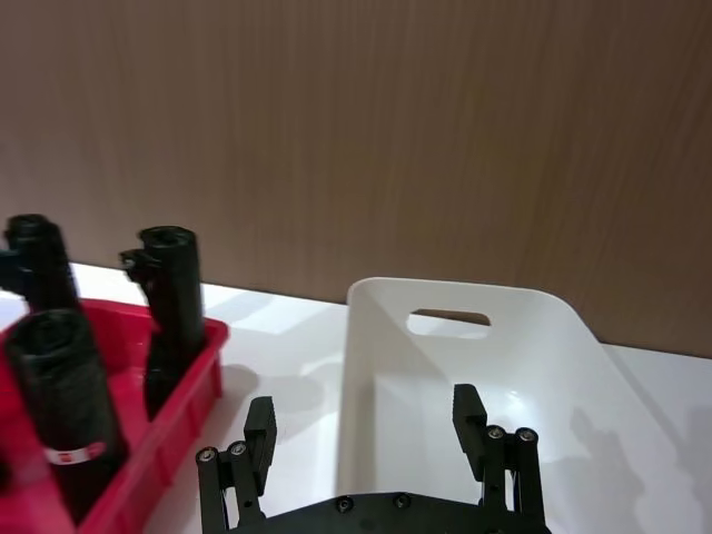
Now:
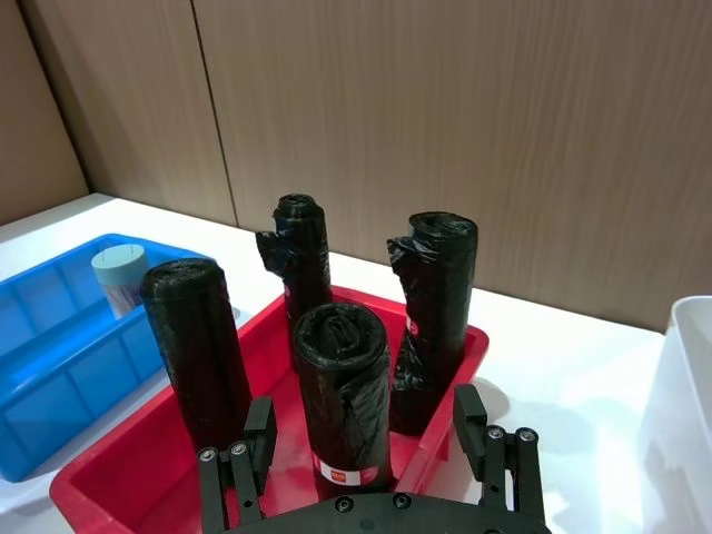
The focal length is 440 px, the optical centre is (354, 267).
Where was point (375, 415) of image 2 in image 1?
[88, 396]
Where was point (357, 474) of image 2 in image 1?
[83, 451]
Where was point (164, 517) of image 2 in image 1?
out of view
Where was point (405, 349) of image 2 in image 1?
[154, 346]
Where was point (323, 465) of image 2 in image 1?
[50, 451]
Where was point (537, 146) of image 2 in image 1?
[272, 166]
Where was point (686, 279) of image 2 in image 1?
[389, 266]
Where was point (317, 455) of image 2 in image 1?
[44, 443]
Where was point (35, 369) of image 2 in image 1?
out of view
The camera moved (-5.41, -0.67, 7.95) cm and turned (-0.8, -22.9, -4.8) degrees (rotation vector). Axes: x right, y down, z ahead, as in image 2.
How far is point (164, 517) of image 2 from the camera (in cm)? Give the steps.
In image 1: out of view, so can't triangulate
Estimated depth ~ 28.7 cm
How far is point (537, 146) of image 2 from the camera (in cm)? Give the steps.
In image 1: (272, 166)
Lens distortion: small
With the camera's turn undone = (272, 166) rotated by (0.8, 22.9, 4.8) degrees = (459, 159)
Shift in x = 459 - 537 = -78 px
Pixels from centre = 459 - 354 = 105 px
Depth = (focal length * move right - pixels from centre * move ahead) / shift = (440 * (-5.41) - 105 * 7.95) / (-78) = (-2380.4 - 834.75) / (-78) = -3215.15 / (-78) = 41.2 cm
